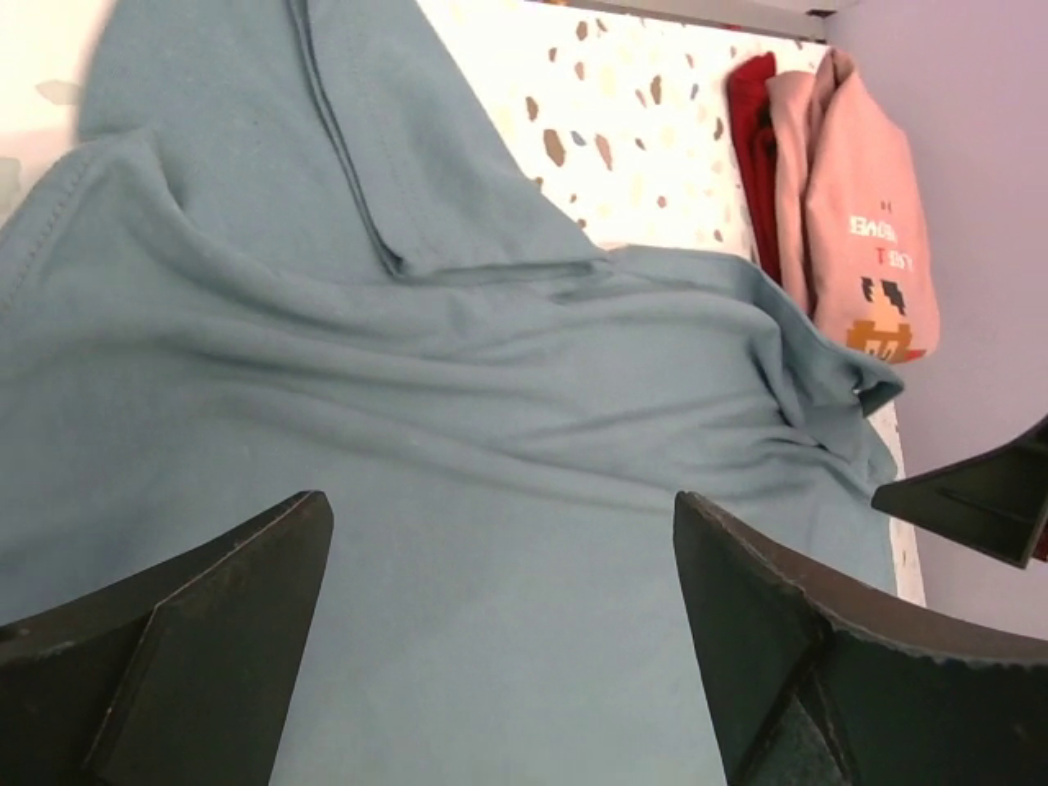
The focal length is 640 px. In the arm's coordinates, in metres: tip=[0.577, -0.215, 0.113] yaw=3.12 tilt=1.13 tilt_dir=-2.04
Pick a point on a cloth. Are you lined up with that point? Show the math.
Cloth: pixel (292, 277)
Spot straight below the gripper: (315, 492)
Offset right in the picture ≈ -0.013 m
Offset up in the picture ≈ 0.073 m
Picture right, in the arm's axes = (cos(yaw), sin(yaw)) = (cos(3.12), sin(3.12)) = (-1.000, 0.022)
Picture up, in the arm's axes = (-sin(yaw), cos(yaw)) = (-0.022, -1.000)
Move = offset right · picture right + offset up · picture up = -0.013 · (-1.000, 0.022) + 0.073 · (-0.022, -1.000) = (0.011, -0.073) m
New position = tip + move = (0.577, -0.215) + (0.011, -0.073) = (0.588, -0.288) m
Length of the move = √(0.011² + (-0.073)²) = 0.074 m
Lined up (within 0.02 m)? 0.074 ≥ 0.02, so no
